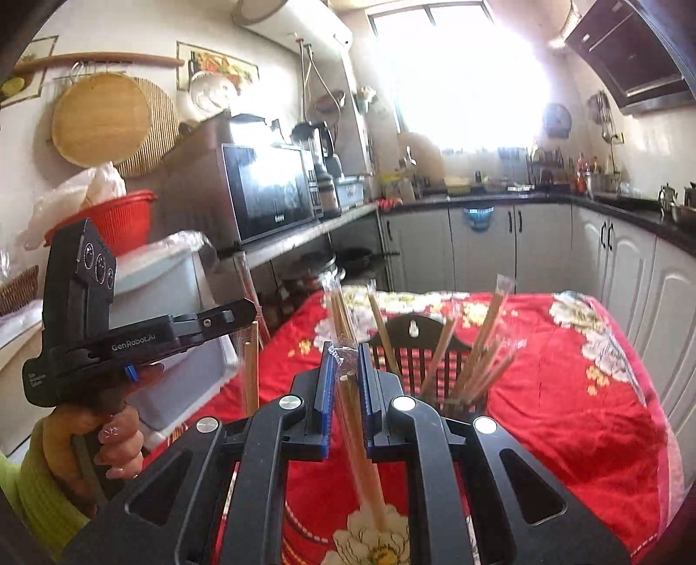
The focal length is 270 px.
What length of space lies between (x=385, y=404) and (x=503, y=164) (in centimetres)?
217.8

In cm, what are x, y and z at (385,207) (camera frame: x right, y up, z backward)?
(24.0, 46.8, -154.0)

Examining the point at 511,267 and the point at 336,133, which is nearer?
the point at 511,267

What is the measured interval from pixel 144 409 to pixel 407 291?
1619mm

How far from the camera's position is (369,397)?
0.083 metres

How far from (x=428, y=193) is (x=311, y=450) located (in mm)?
2072

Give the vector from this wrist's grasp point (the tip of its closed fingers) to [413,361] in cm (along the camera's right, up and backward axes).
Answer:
(8.1, -5.4, -17.6)

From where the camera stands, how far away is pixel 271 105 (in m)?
1.234

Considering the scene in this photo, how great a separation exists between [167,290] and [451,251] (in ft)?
4.894

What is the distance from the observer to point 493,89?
145.5 cm

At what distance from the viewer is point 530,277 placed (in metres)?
1.387

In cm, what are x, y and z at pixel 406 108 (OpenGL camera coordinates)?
(50.6, 147.6, -181.9)

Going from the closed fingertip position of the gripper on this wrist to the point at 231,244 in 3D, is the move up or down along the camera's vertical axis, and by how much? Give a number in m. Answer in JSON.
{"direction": "up", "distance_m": 0.140}

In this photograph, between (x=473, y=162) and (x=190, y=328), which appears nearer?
(x=190, y=328)

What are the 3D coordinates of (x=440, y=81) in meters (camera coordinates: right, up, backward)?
(0.784, 1.685, -1.613)

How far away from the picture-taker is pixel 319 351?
0.539 metres

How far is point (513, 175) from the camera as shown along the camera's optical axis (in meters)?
1.611

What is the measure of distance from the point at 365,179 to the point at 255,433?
1.709 m

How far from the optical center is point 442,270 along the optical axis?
1.602 metres

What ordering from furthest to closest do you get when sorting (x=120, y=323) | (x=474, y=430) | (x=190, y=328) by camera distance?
(x=120, y=323) > (x=190, y=328) > (x=474, y=430)

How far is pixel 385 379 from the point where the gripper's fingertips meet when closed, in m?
0.037

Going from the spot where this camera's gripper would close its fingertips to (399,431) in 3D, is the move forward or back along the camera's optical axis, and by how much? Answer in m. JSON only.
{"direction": "back", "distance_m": 0.058}

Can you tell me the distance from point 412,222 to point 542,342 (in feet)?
4.173

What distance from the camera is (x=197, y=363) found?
50.1 centimetres

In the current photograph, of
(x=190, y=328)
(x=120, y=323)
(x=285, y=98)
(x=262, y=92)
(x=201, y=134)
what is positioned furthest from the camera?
(x=285, y=98)

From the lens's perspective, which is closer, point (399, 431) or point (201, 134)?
point (399, 431)

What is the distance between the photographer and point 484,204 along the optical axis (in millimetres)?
1338
